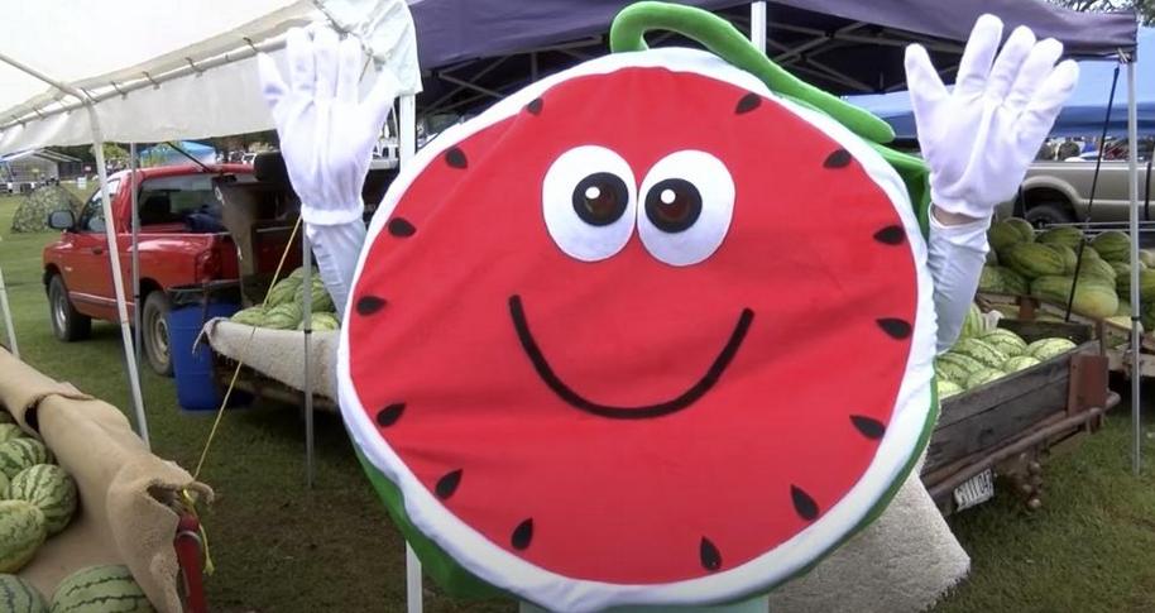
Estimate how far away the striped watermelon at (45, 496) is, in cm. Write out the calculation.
Opposite edges: (18, 473), (70, 523)
Real size ≈ 24.1 cm
Size in pixels = √((70 - 18)² + (523 - 473)²) = 72 px
Focal length ≈ 980 px
Depth = focal length × real size / size in pixels = 980 × 24.1 / 72 = 328.0 cm
